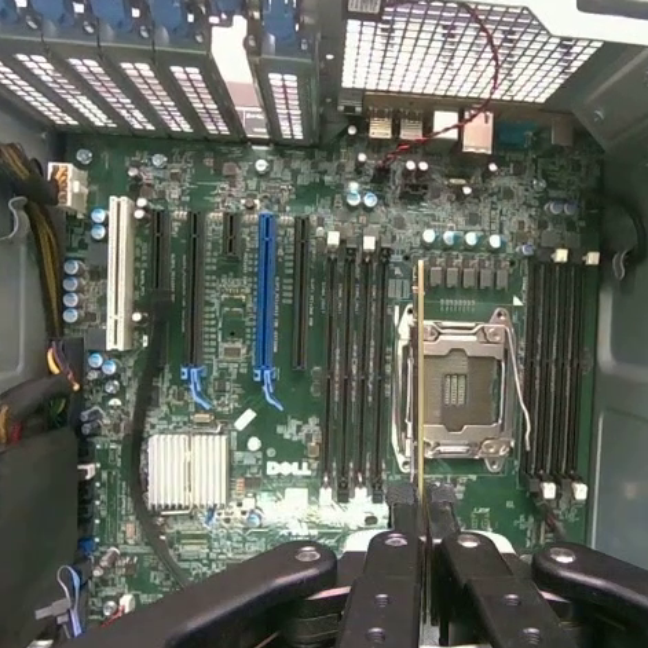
How wide is the heatsink seen at (x=187, y=464), for grasping purposes? A rough figure will do. Around 4 centimeters.
Tell me how far it is between the CPU socket seen at (x=469, y=398) and the motherboard seen at (x=292, y=260). A rough figure will do. Around 14 centimeters.
